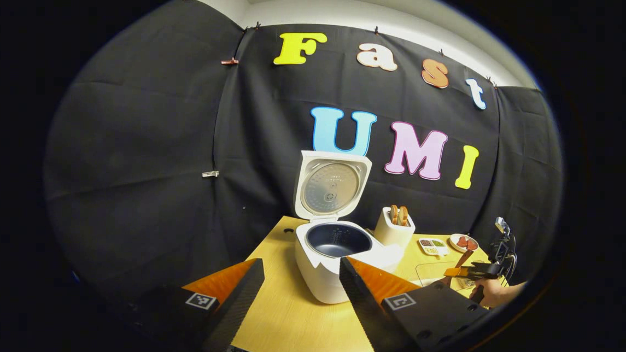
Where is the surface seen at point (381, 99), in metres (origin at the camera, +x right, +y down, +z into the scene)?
(0.357, -0.446, 0.773)

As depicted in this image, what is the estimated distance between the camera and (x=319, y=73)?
760 millimetres

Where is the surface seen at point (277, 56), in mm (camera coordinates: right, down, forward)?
(-179, -759, 741)

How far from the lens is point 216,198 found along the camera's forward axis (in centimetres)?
85.1

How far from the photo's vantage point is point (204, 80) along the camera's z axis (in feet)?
1.993

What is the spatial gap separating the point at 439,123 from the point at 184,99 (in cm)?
126.8

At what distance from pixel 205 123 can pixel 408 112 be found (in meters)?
1.032

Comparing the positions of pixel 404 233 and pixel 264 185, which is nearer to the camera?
pixel 404 233

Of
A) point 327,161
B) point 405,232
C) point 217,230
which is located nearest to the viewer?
point 327,161

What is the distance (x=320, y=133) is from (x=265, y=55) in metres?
0.625

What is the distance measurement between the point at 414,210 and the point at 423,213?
0.064m

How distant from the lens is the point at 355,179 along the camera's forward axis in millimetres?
556

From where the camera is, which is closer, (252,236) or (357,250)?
(357,250)

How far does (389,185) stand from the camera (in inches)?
33.79

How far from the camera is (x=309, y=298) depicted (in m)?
0.362

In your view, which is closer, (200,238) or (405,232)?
(405,232)

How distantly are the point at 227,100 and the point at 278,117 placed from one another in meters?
0.318

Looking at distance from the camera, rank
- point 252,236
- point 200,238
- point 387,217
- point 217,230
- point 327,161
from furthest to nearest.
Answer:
point 252,236, point 217,230, point 200,238, point 387,217, point 327,161

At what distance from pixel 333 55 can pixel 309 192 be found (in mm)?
835

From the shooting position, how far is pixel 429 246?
62.7 cm

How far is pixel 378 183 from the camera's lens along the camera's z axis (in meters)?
0.861

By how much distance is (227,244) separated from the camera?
897mm

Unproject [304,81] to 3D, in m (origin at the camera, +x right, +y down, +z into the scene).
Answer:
(-0.032, -0.553, 0.773)
